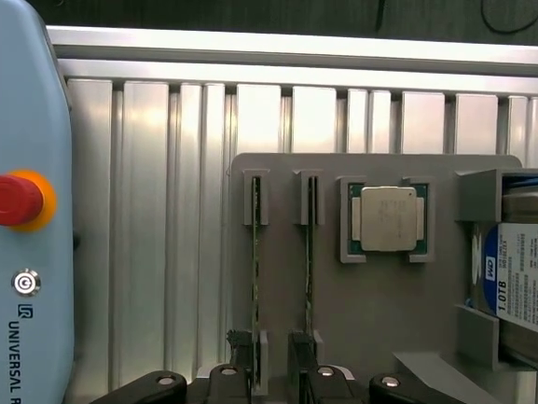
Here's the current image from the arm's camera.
Can you tell whether the square silver processor chip is broader than 0.02 m? Yes or no?
yes

Give me the range from the camera to the square silver processor chip. Report lengths in m.
0.244 m

